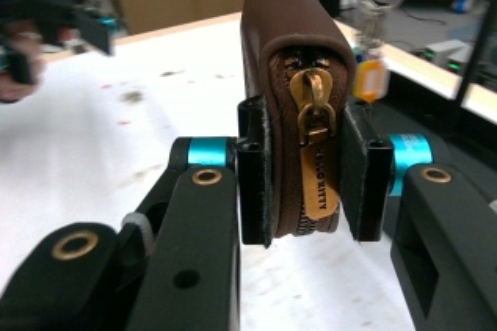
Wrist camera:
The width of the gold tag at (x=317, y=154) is 11 mm.
